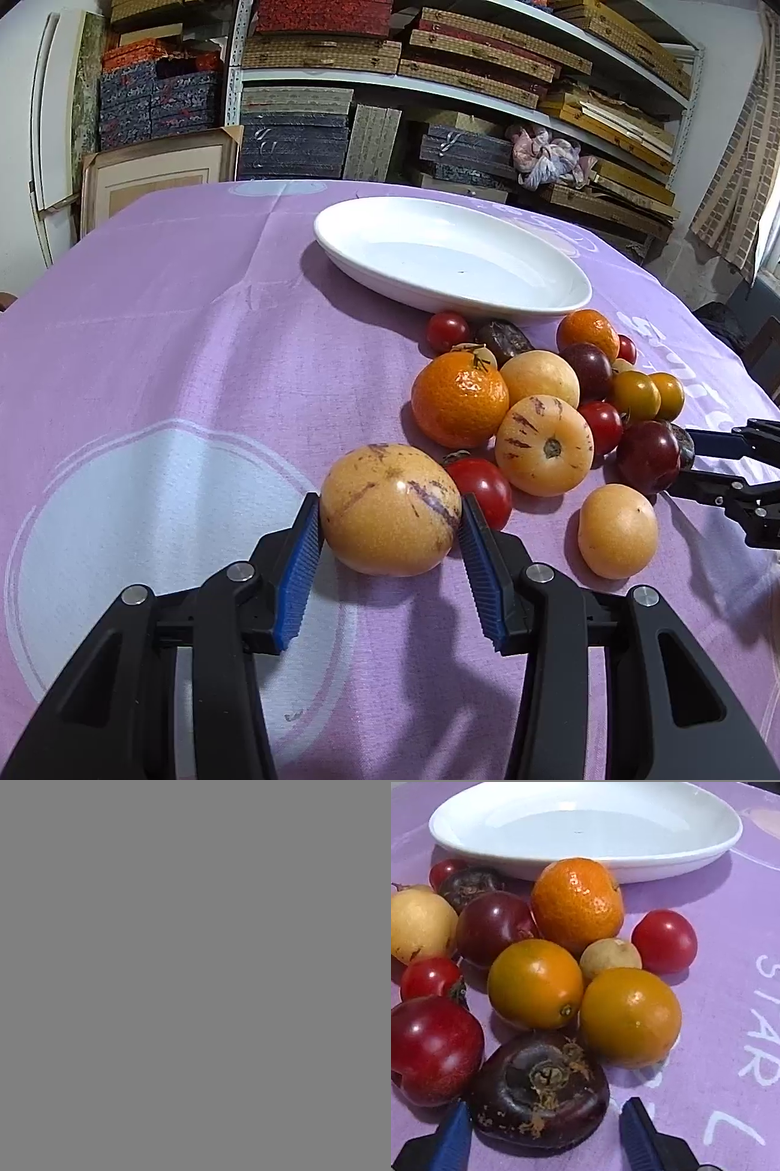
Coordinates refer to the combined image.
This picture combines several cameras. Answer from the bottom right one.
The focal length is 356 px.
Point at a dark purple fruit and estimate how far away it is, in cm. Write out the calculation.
Pixel: (542, 1090)
Endpoints: (471, 1118), (603, 1072)
Size in pixels = sqrt((603 - 471)**2 + (1118 - 1072)**2) = 140 px
Actual size ~ 4.9 cm
Depth = focal length * actual size / size in pixels = 356 * 4.9 / 140 = 12.5 cm
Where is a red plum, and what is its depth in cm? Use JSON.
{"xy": [429, 1049], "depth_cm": 11.5}
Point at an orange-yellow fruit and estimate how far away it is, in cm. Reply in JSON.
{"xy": [630, 1018], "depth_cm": 12.1}
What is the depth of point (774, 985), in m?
0.164
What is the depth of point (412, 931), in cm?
16.0
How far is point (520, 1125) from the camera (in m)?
0.112
